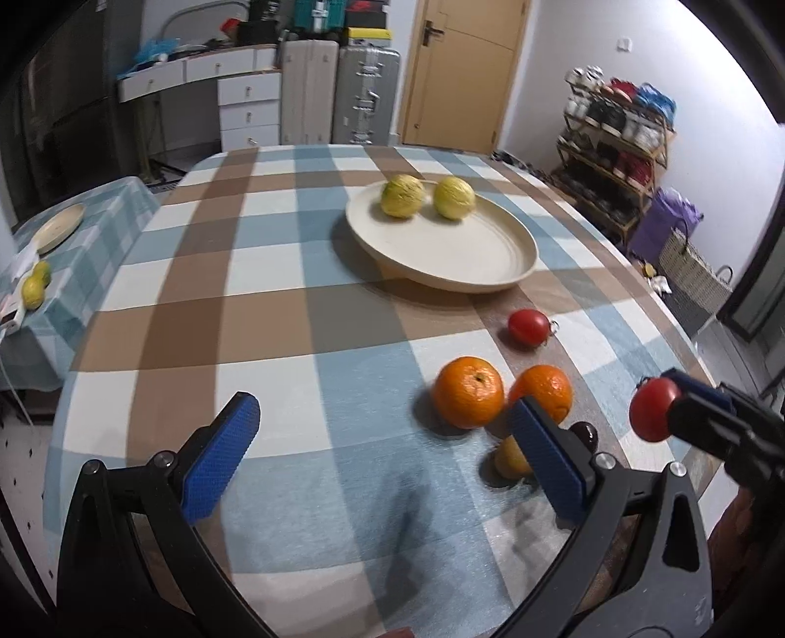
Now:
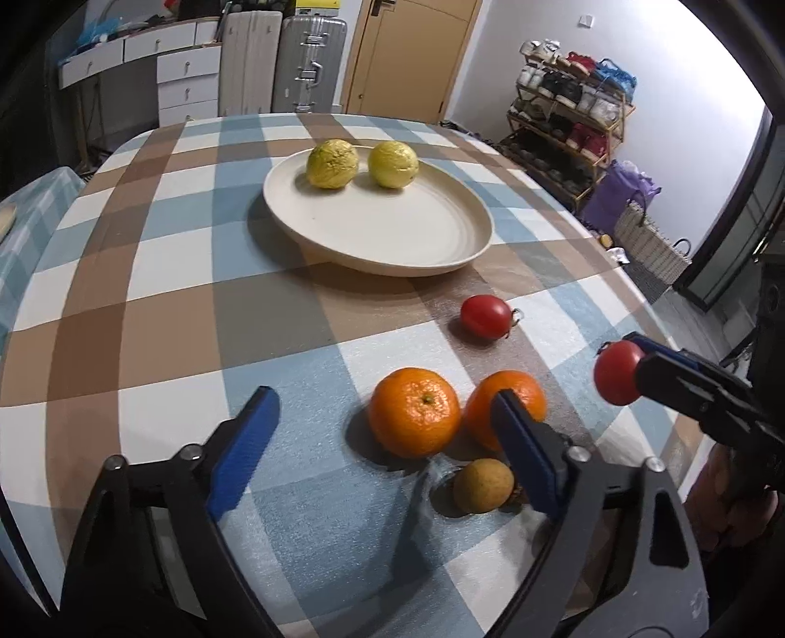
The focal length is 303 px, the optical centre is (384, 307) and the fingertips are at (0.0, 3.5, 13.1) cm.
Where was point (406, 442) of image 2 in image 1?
[461, 410]
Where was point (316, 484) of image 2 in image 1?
[386, 445]
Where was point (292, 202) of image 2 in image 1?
[370, 227]
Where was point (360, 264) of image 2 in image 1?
[428, 279]
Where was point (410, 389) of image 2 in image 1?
[467, 370]
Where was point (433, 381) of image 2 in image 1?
[485, 366]
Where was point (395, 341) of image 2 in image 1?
[454, 342]
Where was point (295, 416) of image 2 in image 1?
[372, 392]
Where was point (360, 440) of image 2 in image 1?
[424, 414]
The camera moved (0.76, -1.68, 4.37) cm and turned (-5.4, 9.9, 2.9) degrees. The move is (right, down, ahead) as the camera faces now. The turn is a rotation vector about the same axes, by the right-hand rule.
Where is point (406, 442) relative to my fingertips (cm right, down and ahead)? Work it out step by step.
Match in image 1: (461, 410)
Lens distortion: small
Without the rotation = (461, 410) rotated by (5.4, -9.9, -2.9) degrees = (410, 374)
Shift in y = 374 - 442 = -68 px
Pixels from centre = 374 - 307 = 67 px
Depth = (focal length · move down - pixels from centre · move ahead) / shift = (303 · (-1.68) - 67 · 4.37) / (-68) = (-509.04 - 292.79) / (-68) = -801.83 / (-68) = 11.8 cm
Right of the camera ≈ 0.9 cm
Down from the camera ≈ 5.7 cm
From the fingertips = (right, down, depth) - fingertips = (0.9, 5.7, 11.8) - (0.0, 3.5, 13.1) = (0.9, 2.2, -1.3) cm
Is that point where the fingertips would close? maybe
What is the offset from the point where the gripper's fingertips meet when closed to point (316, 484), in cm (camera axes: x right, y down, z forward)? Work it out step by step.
Match in image 1: (386, 445)
Lens distortion: too large to triangulate
Estimated depth ≈ 11.4 cm
Right of the camera ≈ -3.0 cm
Down from the camera ≈ 7.8 cm
From the fingertips = (right, down, depth) - fingertips = (-3.0, 7.8, 11.4) - (0.0, 3.5, 13.1) = (-3.0, 4.3, -1.7) cm
Is that point where the fingertips would close? no
